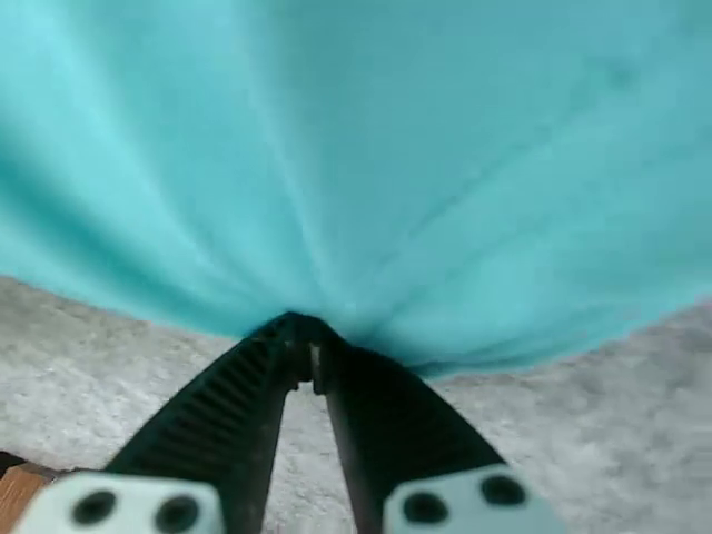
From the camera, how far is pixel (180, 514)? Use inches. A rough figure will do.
3 inches.
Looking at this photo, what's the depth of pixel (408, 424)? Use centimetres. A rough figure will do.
9 centimetres.
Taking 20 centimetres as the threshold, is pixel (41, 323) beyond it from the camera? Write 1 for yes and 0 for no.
0
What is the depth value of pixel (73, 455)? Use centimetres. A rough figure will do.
22 centimetres.
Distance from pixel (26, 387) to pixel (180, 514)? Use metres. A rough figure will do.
0.13 metres.
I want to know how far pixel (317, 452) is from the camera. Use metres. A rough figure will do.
0.16 metres.
